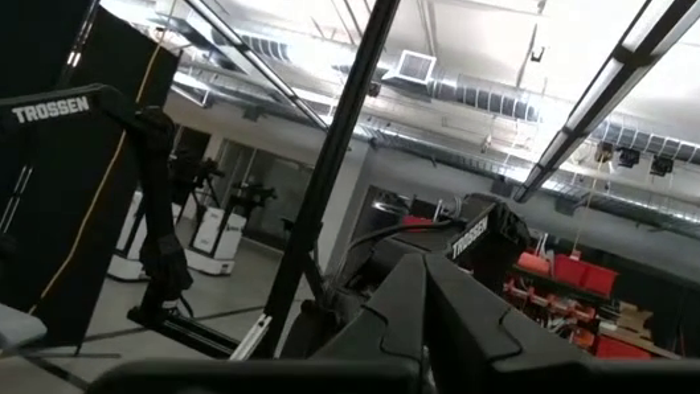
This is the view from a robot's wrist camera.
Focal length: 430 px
Pick the farther one: the point at [629, 46] or the point at [565, 226]. The point at [565, 226].
Pick the farther one: the point at [645, 212] or the point at [72, 369]. The point at [645, 212].
Pick the farther one: the point at [11, 163] or the point at [308, 150]. The point at [308, 150].
What's the z-distance of the point at [263, 5] from the camera in meters? Roughly is fine. 4.0 m.
